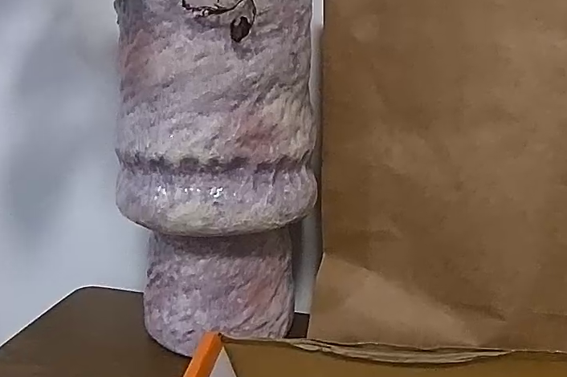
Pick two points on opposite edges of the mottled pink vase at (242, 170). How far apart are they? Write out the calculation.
Physical span ≈ 12.2 cm
Opposite edges: (119, 171), (311, 170)
Apparent span = √((311 - 119)² + (171 - 170)²) = 192 px
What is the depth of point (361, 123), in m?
0.379
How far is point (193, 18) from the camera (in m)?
0.307
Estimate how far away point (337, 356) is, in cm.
28.8
